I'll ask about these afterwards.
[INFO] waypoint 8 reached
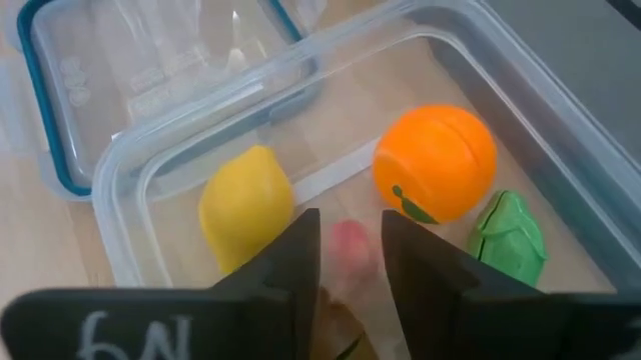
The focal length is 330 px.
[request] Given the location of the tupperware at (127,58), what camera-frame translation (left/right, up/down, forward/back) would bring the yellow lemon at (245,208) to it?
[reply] 3.8 in left, then 3.7 in up, then 3.0 in forward
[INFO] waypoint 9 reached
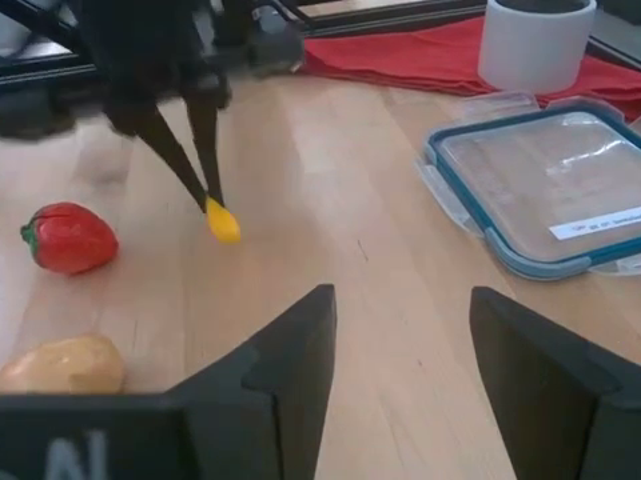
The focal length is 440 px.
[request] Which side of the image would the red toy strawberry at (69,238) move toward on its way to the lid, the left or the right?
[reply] right
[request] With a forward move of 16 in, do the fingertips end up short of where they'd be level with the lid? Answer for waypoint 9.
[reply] no
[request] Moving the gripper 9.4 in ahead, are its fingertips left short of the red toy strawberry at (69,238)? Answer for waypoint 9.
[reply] no
